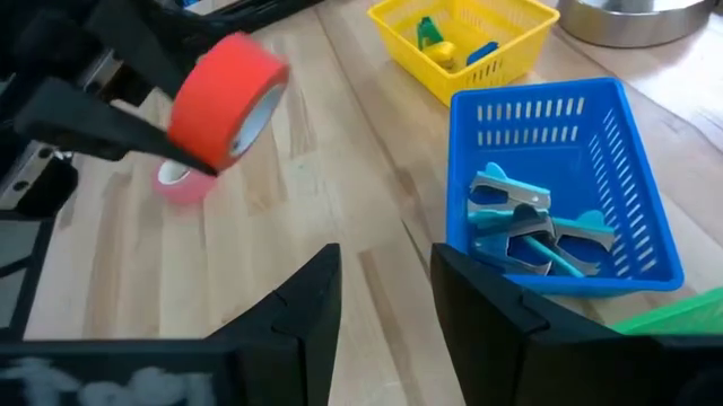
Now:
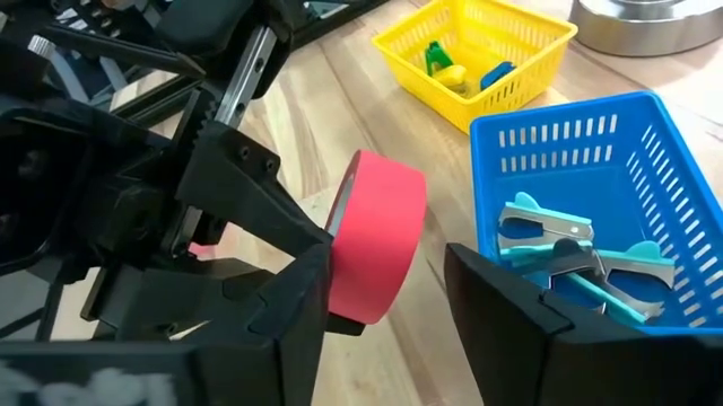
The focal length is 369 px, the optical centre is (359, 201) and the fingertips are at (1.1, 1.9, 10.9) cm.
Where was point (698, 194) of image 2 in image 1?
[640, 172]
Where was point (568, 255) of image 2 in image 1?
[526, 219]
